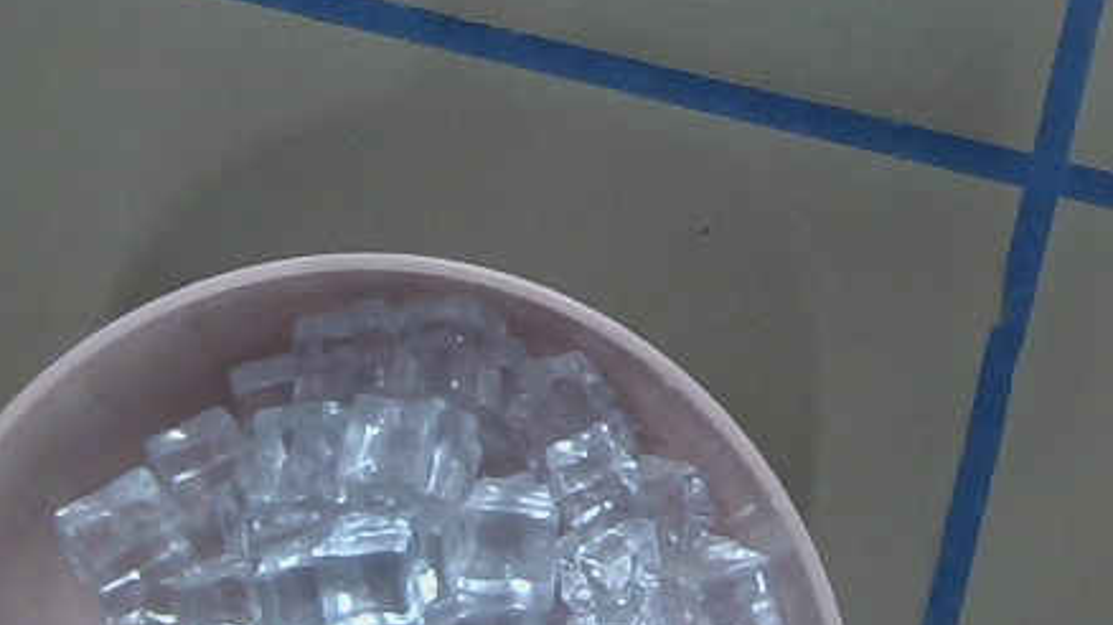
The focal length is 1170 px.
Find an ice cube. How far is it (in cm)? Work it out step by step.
Location: (512, 517)
Endpoints: (500, 600), (508, 479)
Apparent size = √((508 − 500)² + (600 − 479)²) = 121 px
Real size ≈ 2.9 cm
Depth = focal length × real size / apparent size = 1170 × 2.9 / 121 = 28.0 cm
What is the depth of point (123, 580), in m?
0.288
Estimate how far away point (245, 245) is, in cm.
34.0
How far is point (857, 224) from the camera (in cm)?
33.7
